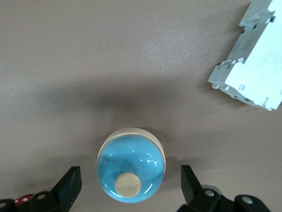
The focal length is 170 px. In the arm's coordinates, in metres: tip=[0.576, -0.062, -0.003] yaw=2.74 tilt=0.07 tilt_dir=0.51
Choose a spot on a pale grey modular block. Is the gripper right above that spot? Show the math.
Pale grey modular block: at (251, 75)
Going straight down, the gripper lands at: (130, 168)
Error right in the image ≈ 0.086 m
Error up in the image ≈ 0.087 m
Image right, in the arm's axes = (cos(yaw), sin(yaw)) = (cos(2.74), sin(2.74)) = (-0.920, 0.391)
Image up, in the arm's axes = (-sin(yaw), cos(yaw)) = (-0.391, -0.920)
Move = error right × image right + error up × image up = 0.086 × (-0.920, 0.391) + 0.087 × (-0.391, -0.920) = (-0.113, -0.046) m
Goal = tip + move = (0.576, -0.062) + (-0.113, -0.046) = (0.463, -0.108) m
Distance to move = √((-0.113)² + (-0.046)²) = 0.122 m
Lined up (within 0.02 m)? 0.122 ≥ 0.02, so no
